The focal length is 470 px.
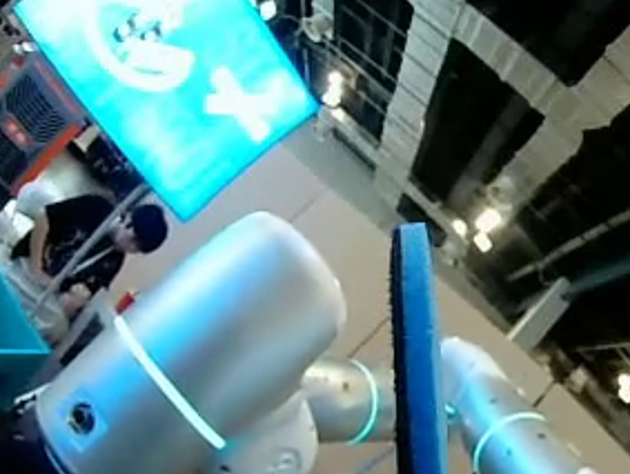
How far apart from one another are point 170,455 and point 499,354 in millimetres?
2050

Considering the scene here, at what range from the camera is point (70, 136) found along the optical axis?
113.26 inches

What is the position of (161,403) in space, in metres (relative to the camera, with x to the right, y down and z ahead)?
(-0.081, 0.078, 0.218)

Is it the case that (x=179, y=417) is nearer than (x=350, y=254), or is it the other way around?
(x=179, y=417)

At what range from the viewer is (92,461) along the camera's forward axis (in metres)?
0.20

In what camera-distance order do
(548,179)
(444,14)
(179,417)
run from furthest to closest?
1. (548,179)
2. (444,14)
3. (179,417)

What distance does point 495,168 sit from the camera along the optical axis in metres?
7.45

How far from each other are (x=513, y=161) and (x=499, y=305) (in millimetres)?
3519

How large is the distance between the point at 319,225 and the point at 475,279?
747.8 centimetres

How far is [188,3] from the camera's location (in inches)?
54.80

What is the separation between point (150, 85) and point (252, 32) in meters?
0.38

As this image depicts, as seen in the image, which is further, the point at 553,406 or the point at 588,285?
the point at 588,285

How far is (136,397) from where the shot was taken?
216 millimetres

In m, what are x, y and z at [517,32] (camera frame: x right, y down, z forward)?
(2.385, -2.755, 5.289)

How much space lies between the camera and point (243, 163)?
166.8cm

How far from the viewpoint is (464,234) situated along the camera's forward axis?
908.0cm

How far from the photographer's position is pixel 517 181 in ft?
22.92

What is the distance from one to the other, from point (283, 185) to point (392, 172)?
7.40 m

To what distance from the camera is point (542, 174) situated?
21.048ft

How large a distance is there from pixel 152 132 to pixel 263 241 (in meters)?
1.40

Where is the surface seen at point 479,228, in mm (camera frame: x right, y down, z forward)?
(3121, -213, 8641)

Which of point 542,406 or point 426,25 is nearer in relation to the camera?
point 542,406

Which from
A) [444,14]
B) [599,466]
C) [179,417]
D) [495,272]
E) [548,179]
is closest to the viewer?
[179,417]
